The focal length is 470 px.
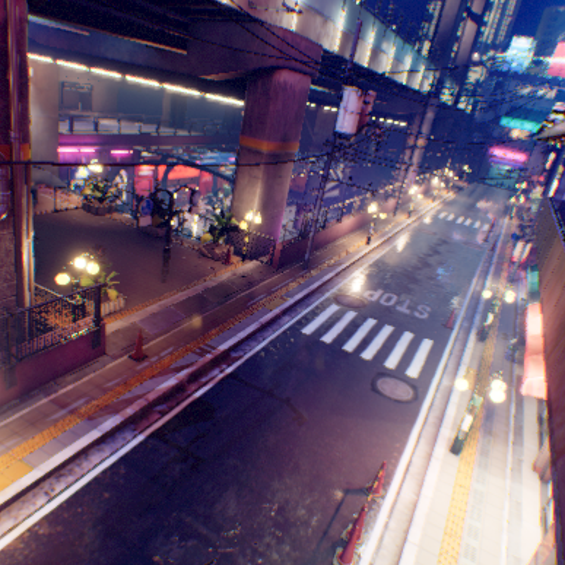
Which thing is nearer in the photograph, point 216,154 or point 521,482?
point 521,482

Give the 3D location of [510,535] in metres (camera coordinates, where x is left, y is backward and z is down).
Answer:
(-4.52, -9.18, 5.03)

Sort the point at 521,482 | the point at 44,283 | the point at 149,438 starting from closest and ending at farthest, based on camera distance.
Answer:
the point at 149,438
the point at 521,482
the point at 44,283

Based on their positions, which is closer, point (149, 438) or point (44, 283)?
point (149, 438)

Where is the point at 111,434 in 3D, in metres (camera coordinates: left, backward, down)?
(3.67, -9.93, 3.27)

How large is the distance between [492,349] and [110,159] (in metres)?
33.4

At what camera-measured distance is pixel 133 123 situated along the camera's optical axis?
201 ft

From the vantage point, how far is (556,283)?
8205mm

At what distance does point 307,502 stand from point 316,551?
41.7 inches

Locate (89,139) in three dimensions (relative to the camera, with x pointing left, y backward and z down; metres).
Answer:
(15.51, -37.78, -11.45)

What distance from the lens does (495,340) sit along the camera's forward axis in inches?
706

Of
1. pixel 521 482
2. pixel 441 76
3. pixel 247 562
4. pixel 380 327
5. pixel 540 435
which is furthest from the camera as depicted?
pixel 441 76

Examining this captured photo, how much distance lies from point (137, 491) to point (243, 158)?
14.8m

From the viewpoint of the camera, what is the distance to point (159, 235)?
20858 millimetres

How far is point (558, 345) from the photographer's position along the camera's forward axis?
6.30m

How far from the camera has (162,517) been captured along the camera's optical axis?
8.34 meters

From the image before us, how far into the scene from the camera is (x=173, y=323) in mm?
14346

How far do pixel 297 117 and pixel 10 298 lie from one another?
47.2ft

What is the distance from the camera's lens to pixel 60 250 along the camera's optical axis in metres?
17.6

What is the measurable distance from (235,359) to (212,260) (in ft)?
22.9

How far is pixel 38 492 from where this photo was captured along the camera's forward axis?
831 cm

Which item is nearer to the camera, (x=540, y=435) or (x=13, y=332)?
(x=13, y=332)

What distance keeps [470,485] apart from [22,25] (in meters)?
13.3
